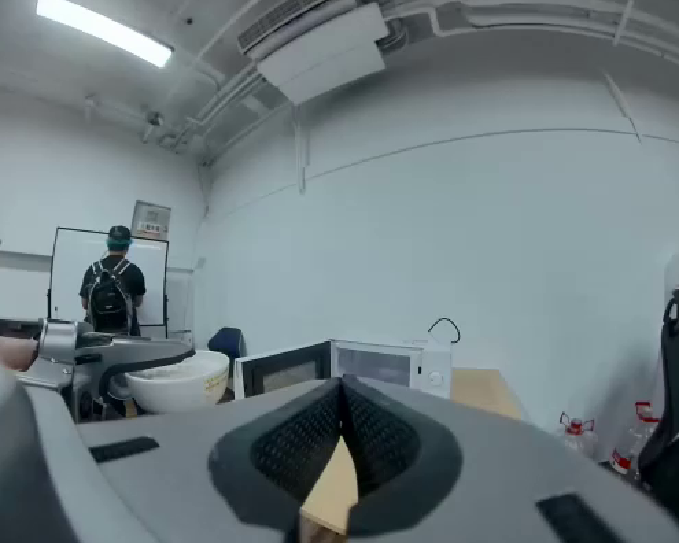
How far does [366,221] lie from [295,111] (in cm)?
131.9

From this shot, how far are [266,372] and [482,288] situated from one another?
1.026 m

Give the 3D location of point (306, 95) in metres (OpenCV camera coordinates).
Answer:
(-0.280, -1.454, 1.397)

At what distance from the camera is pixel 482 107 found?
953 millimetres

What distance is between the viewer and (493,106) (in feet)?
3.001

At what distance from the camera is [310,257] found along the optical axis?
1462 millimetres

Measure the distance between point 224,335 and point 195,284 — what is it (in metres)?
0.946

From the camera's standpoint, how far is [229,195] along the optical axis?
2.134 m

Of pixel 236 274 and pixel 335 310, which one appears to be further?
pixel 236 274

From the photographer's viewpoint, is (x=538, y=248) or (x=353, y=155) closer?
(x=538, y=248)

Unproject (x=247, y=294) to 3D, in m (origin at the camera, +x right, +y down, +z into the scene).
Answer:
(-0.825, 0.203, 1.771)

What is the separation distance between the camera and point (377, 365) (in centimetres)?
66.6

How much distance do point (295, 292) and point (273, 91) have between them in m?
2.060

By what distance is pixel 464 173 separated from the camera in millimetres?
1009

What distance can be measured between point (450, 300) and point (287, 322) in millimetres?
1127

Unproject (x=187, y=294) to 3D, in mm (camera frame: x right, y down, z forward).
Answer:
(-1847, 273, 2195)

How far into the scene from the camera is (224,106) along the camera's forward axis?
5.230 feet

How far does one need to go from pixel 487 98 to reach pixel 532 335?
1467mm

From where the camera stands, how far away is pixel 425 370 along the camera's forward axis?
524mm

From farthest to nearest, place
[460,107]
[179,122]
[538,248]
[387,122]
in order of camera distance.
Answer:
[179,122], [387,122], [460,107], [538,248]

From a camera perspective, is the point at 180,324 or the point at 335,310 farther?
the point at 180,324

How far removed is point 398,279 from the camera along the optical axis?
3.762 ft

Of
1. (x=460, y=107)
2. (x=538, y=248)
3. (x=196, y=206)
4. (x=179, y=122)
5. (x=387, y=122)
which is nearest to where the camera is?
(x=538, y=248)
